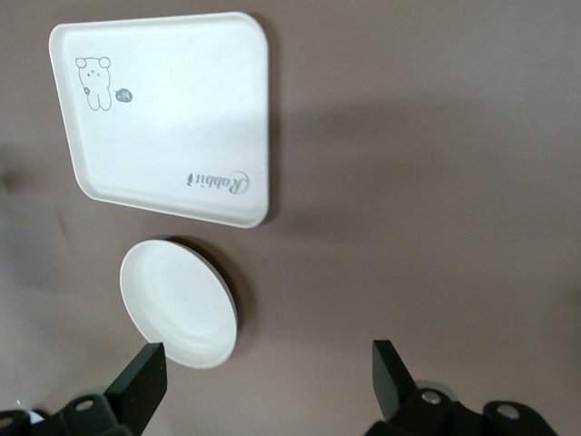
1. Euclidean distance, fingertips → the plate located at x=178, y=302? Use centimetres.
Distance is 38.6cm.
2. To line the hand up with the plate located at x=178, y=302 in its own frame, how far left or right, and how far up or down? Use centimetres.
You'd move 15.3cm left and 10.1cm down.
